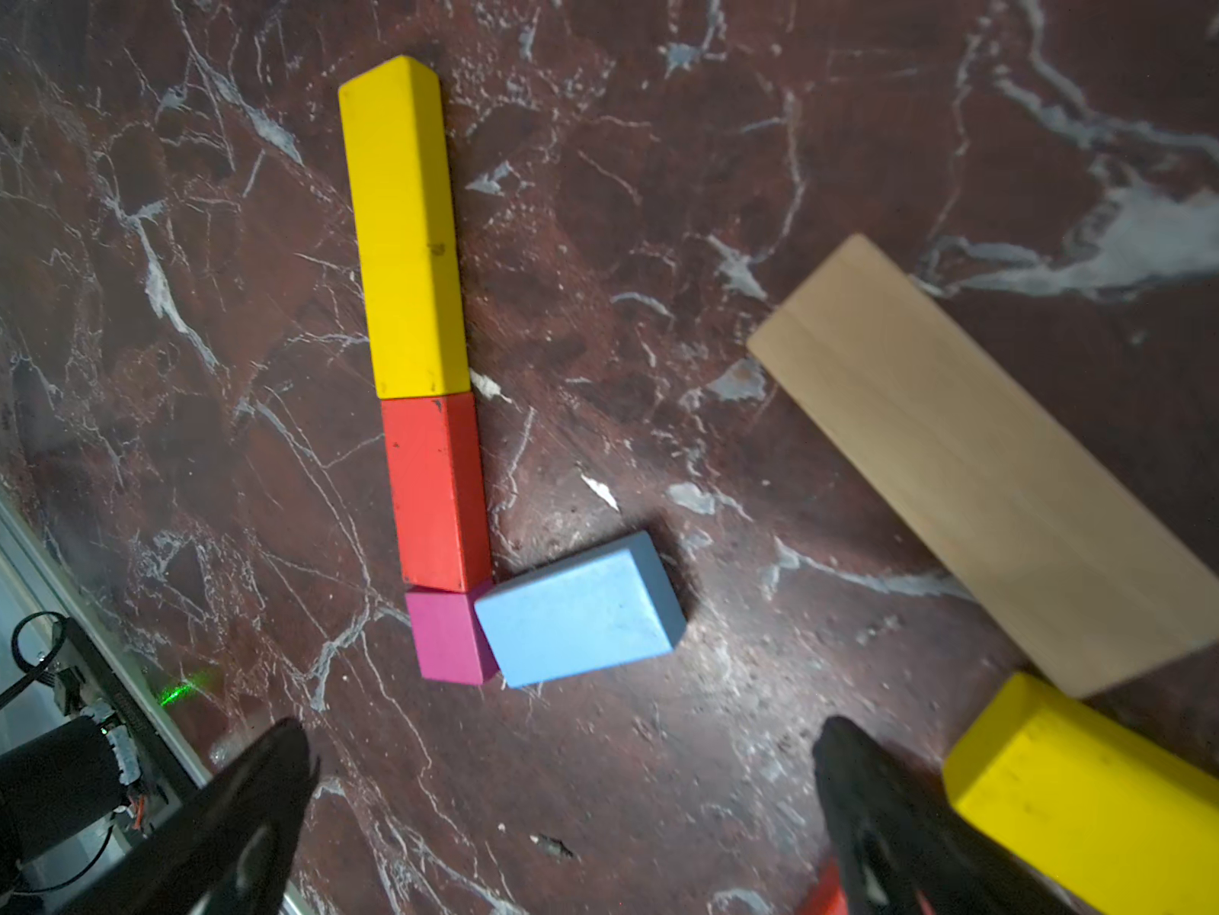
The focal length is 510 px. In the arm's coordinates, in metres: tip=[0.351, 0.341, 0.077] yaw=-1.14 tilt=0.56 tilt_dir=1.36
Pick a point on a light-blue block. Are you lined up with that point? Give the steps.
Light-blue block: at (588, 614)
Spot straight below the gripper: (644, 626)
Error right in the image ≈ -0.017 m
Error up in the image ≈ -0.001 m
Image right, in the arm's axes = (cos(yaw), sin(yaw)) = (cos(-1.14), sin(-1.14)) = (0.418, -0.909)
Image up, in the arm's axes = (-sin(yaw), cos(yaw)) = (0.909, 0.418)
Move = error right × image right + error up × image up = -0.017 × (0.418, -0.909) + (-0.001) × (0.909, 0.418) = (-0.008, 0.015) m
Target = tip + move = (0.351, 0.341) + (-0.008, 0.015) = (0.343, 0.356) m
Length of the move = √((-0.008)² + 0.015²) = 0.017 m
Lined up (within 0.02 m)? 0.017 < 0.02, so yes
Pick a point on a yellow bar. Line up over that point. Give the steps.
Yellow bar: at (390, 103)
Spot straight below the gripper: (644, 626)
Error right in the image ≈ -0.079 m
Error up in the image ≈ 0.135 m
Image right, in the arm's axes = (cos(yaw), sin(yaw)) = (cos(-1.14), sin(-1.14)) = (0.418, -0.909)
Image up, in the arm's axes = (-sin(yaw), cos(yaw)) = (0.909, 0.418)
Move = error right × image right + error up × image up = -0.079 × (0.418, -0.909) + 0.135 × (0.909, 0.418) = (0.090, 0.128) m
Target = tip + move = (0.351, 0.341) + (0.090, 0.128) = (0.441, 0.469) m
Length of the move = √(0.090² + 0.128²) = 0.156 m
Lined up before moving (within 0.02 m)? 0.156 ≥ 0.02, so no
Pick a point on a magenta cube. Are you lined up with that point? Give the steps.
Magenta cube: at (456, 659)
Spot straight below the gripper: (644, 626)
Error right in the image ≈ -0.067 m
Error up in the image ≈ -0.028 m
Image right, in the arm's axes = (cos(yaw), sin(yaw)) = (cos(-1.14), sin(-1.14)) = (0.418, -0.909)
Image up, in the arm's axes = (-sin(yaw), cos(yaw)) = (0.909, 0.418)
Move = error right × image right + error up × image up = -0.067 × (0.418, -0.909) + (-0.028) × (0.909, 0.418) = (-0.053, 0.049) m
Target = tip + move = (0.351, 0.341) + (-0.053, 0.049) = (0.298, 0.390) m
Length of the move = √((-0.053)² + 0.049²) = 0.072 m
Lined up (within 0.02 m)? 0.072 ≥ 0.02, so no
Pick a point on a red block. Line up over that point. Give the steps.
Red block: at (430, 430)
Spot straight below the gripper: (644, 626)
Error right in the image ≈ -0.071 m
Error up in the image ≈ 0.046 m
Image right, in the arm's axes = (cos(yaw), sin(yaw)) = (cos(-1.14), sin(-1.14)) = (0.418, -0.909)
Image up, in the arm's axes = (-sin(yaw), cos(yaw)) = (0.909, 0.418)
Move = error right × image right + error up × image up = -0.071 × (0.418, -0.909) + 0.046 × (0.909, 0.418) = (0.012, 0.084) m
Target = tip + move = (0.351, 0.341) + (0.012, 0.084) = (0.363, 0.425) m
Length of the move = √(0.012² + 0.084²) = 0.085 m
Lined up before moving (within 0.02 m)? 0.085 ≥ 0.02, so no
